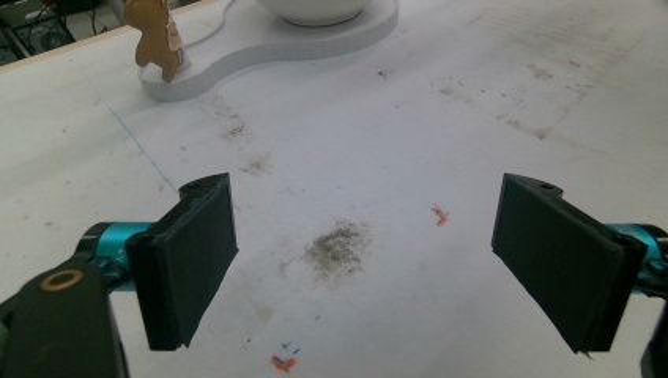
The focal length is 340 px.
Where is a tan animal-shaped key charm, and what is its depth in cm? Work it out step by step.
Pixel: (166, 46)
Edge pixels: (139, 43), (178, 34)
Size in the image = √((178 − 139)² + (43 − 34)²) = 40 px
Actual size ≈ 2.8 cm
Distance = focal length × actual size / size in the image = 340 × 2.8 / 40 = 23.8 cm
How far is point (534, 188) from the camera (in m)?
0.090
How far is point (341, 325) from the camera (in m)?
0.139
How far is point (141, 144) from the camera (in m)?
0.223
